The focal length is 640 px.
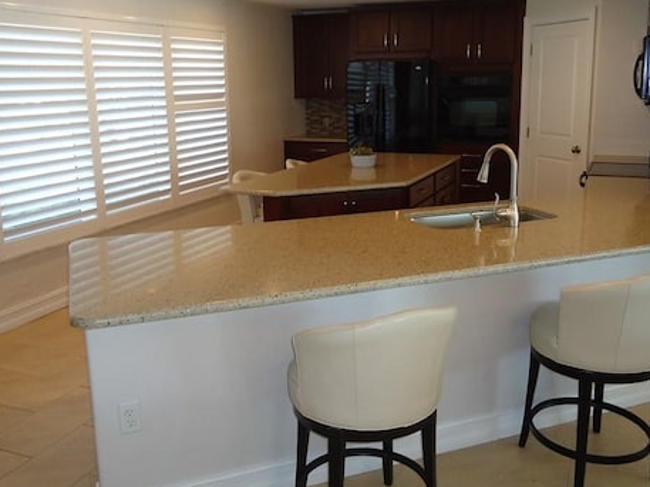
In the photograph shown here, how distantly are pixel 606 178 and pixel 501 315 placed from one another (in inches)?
76.0

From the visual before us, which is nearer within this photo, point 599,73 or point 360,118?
point 599,73

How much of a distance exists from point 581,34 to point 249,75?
3.06 m

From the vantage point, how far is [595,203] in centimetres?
326

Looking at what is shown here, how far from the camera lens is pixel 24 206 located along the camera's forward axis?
4.00 m

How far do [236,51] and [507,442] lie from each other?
14.9 feet

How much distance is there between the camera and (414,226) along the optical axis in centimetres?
281

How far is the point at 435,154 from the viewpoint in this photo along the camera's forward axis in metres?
6.07

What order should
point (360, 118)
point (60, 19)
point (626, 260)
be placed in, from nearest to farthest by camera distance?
1. point (626, 260)
2. point (60, 19)
3. point (360, 118)

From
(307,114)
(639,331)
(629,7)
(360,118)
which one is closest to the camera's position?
(639,331)

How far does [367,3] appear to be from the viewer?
20.0 ft

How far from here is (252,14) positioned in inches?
244

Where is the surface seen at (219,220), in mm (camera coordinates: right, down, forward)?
(-1019, -224, 6218)

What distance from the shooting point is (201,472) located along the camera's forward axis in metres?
2.34

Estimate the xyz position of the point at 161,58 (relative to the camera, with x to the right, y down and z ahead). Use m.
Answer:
(-1.31, -1.48, 5.07)

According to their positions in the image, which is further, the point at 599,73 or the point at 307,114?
the point at 307,114

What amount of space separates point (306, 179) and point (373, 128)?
195 cm

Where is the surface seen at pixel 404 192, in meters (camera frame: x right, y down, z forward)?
(0.53, -0.34, 4.24)

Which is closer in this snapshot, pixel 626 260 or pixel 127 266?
pixel 127 266

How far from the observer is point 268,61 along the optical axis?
6.54 m

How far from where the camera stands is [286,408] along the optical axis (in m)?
2.41

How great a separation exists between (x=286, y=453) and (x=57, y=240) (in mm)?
2548

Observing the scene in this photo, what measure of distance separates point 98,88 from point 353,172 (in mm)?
1882
